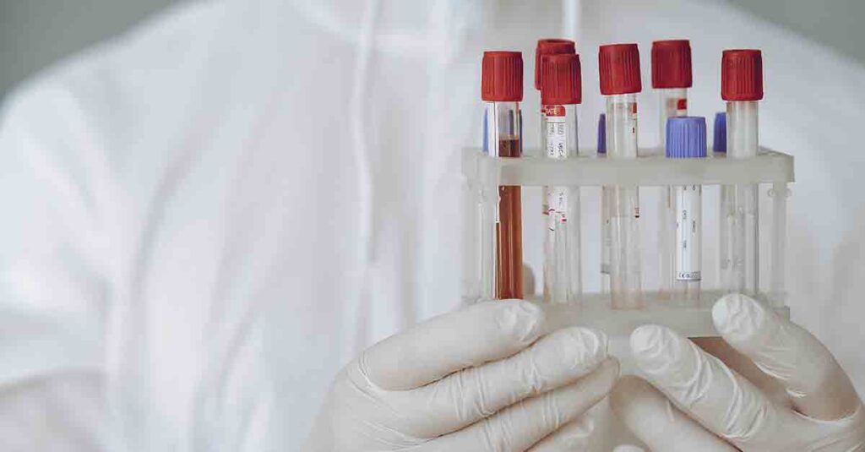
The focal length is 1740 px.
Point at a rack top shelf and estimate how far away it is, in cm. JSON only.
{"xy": [626, 171], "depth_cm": 69.0}
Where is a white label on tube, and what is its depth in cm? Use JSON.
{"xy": [556, 153], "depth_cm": 69.6}
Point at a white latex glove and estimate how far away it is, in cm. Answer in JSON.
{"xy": [470, 386], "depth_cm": 69.6}
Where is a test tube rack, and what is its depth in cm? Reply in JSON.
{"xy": [644, 176], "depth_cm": 68.9}
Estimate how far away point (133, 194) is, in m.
0.82
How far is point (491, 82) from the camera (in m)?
0.69
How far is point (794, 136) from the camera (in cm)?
85.3
